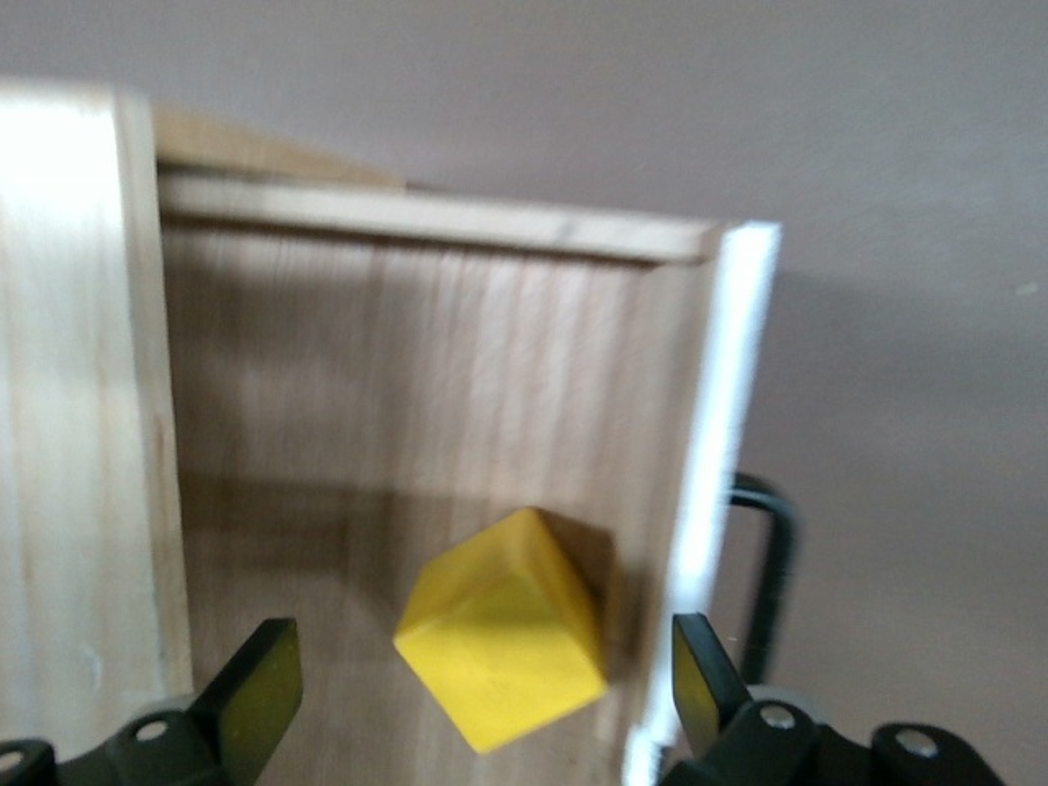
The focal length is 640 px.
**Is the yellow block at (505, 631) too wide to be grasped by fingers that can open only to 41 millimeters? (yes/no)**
yes

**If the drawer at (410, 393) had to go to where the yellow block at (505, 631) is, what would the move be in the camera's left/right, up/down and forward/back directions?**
32 millimeters to the right / 64 millimeters down / 33 millimeters back

